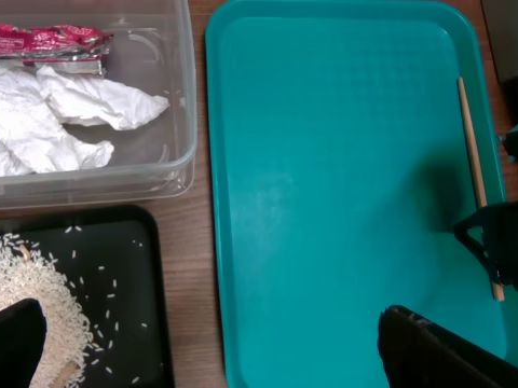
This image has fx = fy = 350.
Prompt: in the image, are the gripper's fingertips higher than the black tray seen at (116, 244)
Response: no

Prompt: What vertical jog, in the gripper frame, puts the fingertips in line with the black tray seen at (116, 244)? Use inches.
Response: down 4.4 in

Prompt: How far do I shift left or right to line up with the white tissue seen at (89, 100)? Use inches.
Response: left 4.2 in

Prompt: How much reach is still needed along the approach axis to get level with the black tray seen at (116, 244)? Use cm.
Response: roughly 19.9 cm

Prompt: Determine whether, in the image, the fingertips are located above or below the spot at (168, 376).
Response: above

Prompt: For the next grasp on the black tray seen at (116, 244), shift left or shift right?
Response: left

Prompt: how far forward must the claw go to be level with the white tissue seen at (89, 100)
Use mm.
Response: roughly 232 mm

